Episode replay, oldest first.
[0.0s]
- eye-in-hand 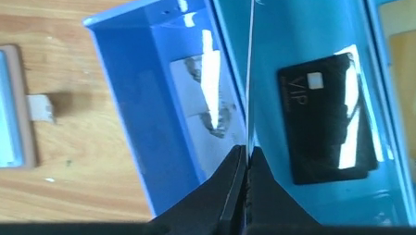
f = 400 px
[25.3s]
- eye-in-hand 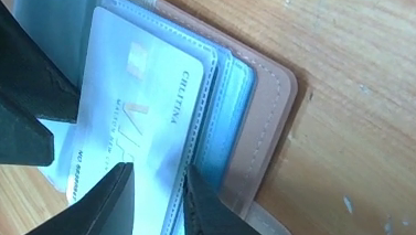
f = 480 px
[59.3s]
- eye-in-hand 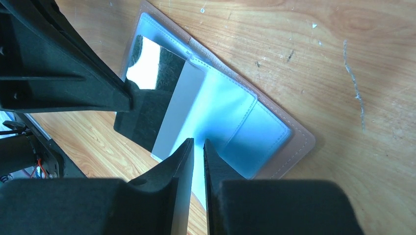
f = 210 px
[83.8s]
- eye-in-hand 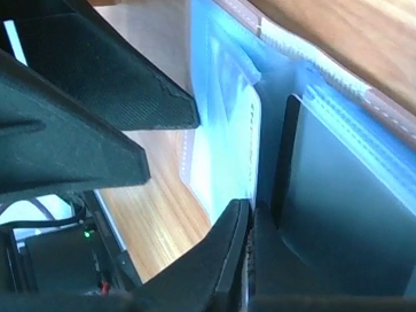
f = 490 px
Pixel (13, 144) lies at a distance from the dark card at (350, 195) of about 4.4 inches.
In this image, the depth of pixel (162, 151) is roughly 10.7 inches.
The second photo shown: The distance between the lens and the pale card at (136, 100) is 6.3 inches.
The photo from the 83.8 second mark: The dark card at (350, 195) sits 4.8 inches from the camera.
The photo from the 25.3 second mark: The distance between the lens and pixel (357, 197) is 4.7 inches.
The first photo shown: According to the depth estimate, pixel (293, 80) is 10.7 inches from the camera.
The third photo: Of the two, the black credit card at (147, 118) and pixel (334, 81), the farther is the black credit card at (147, 118).
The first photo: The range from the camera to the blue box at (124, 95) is 9.8 inches.
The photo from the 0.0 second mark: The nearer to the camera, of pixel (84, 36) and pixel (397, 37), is pixel (397, 37).
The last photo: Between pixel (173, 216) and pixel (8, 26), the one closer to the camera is pixel (8, 26).
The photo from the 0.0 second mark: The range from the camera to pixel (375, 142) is 10.4 inches.
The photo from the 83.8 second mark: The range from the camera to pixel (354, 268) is 4.9 inches.
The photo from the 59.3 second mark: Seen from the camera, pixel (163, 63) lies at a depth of 5.7 inches.
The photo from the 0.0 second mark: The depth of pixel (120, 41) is 10.3 inches.
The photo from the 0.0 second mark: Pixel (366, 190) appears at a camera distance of 10.8 inches.
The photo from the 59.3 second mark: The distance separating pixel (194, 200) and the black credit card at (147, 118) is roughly 3.2 inches.
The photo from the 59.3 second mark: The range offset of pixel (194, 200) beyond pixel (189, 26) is 1.3 inches.
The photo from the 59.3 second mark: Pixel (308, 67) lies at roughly 4.2 inches from the camera.
